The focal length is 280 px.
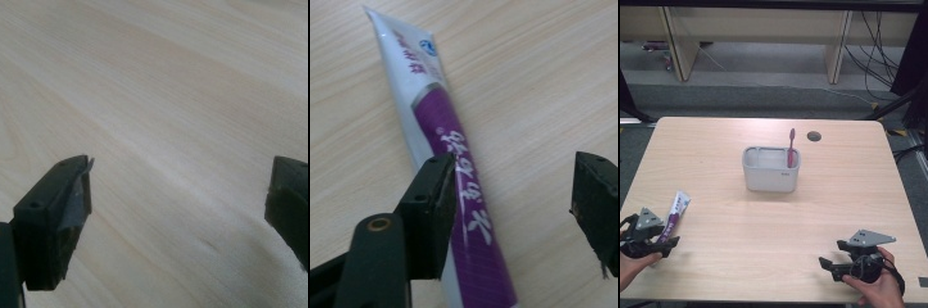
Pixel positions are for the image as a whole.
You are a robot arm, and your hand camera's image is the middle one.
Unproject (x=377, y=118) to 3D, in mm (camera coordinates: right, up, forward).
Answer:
(-54, 22, 180)

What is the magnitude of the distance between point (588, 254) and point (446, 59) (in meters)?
0.143

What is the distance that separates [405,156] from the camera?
16.7 centimetres

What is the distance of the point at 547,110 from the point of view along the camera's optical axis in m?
0.164

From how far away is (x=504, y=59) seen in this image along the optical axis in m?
0.178

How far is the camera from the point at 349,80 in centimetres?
19.2

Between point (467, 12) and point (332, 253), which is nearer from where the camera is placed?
point (332, 253)

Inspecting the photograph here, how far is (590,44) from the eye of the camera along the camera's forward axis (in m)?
0.171

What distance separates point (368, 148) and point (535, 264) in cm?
11.6

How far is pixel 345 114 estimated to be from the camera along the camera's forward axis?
0.184 meters

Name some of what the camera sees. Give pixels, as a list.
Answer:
- toothpaste tube (446, 148)

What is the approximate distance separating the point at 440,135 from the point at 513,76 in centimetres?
6.6

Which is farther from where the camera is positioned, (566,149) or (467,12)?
(467,12)

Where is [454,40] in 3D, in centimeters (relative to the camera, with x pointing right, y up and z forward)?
(-0.6, 7.7, 18.8)

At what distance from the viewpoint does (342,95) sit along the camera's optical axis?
0.189 m

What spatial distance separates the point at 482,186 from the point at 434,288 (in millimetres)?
58

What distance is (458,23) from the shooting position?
19.3 centimetres
